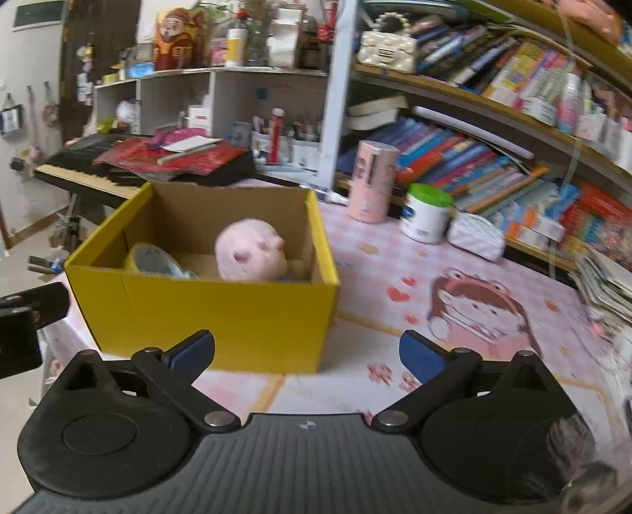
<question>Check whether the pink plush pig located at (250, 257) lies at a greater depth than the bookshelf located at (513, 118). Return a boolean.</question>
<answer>False</answer>
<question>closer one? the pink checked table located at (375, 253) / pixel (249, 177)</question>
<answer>The pink checked table located at (375, 253).</answer>
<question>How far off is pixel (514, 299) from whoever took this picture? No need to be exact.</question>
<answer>45 centimetres.</answer>
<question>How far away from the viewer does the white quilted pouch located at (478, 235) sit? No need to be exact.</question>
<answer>54 centimetres.</answer>
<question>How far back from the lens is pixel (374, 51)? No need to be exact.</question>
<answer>52 centimetres.</answer>
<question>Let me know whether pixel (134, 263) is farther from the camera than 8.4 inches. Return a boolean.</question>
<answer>True</answer>
